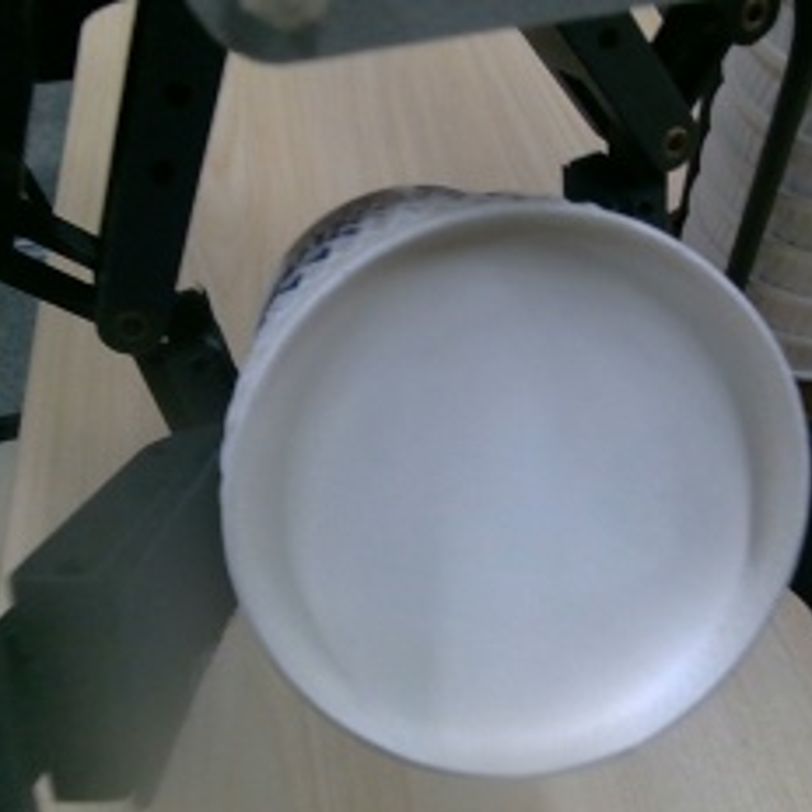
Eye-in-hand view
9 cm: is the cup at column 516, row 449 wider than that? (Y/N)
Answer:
N
